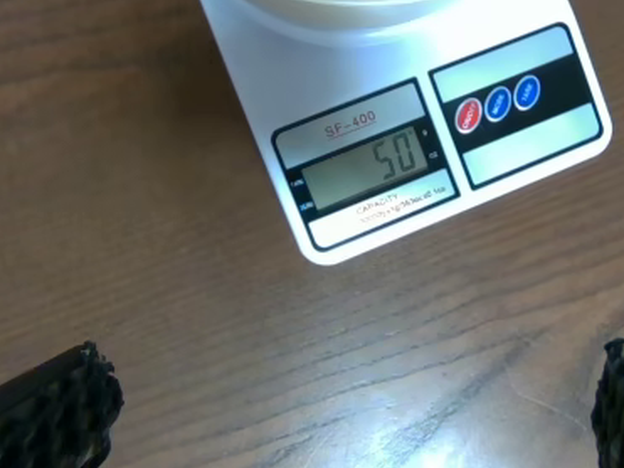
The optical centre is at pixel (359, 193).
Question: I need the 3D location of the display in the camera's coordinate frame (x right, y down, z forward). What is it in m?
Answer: 0.010, -0.014, 0.238

